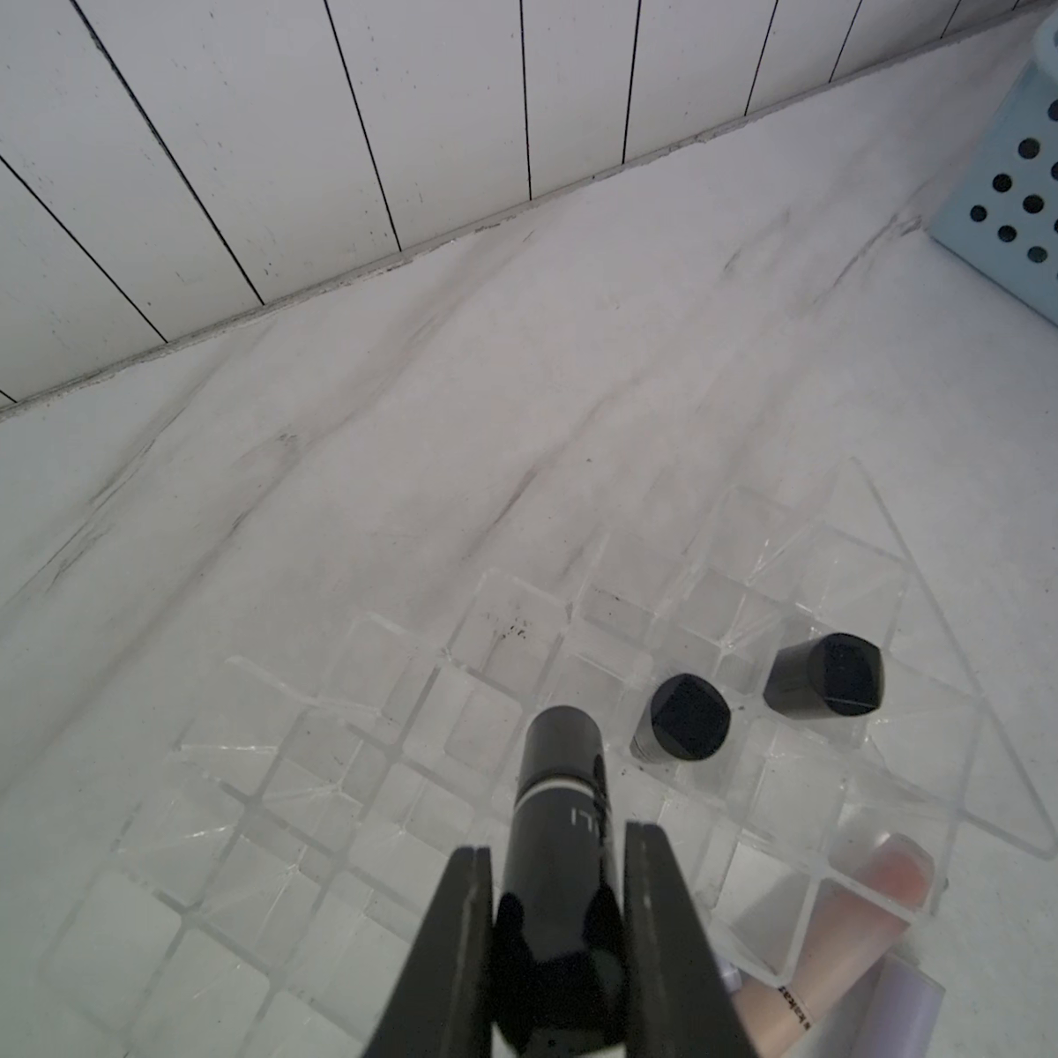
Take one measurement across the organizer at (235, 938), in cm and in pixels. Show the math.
Real size ≈ 34.0 cm
Edge pixels: (43, 976), (966, 664)
Size in pixels = sqrt((966 - 43)^2 + (976 - 664)^2) = 974 px
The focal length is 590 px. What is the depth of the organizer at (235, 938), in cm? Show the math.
Depth = focal length * real size / size in pixels = 590 * 34.0 / 974 = 20.6 cm
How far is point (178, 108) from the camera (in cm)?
22.0
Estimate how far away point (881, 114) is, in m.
0.306
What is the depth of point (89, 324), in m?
0.273
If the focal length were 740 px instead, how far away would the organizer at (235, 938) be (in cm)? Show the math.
Depth = focal length * real size / size in pixels = 740 * 34.0 / 974 = 25.8 cm
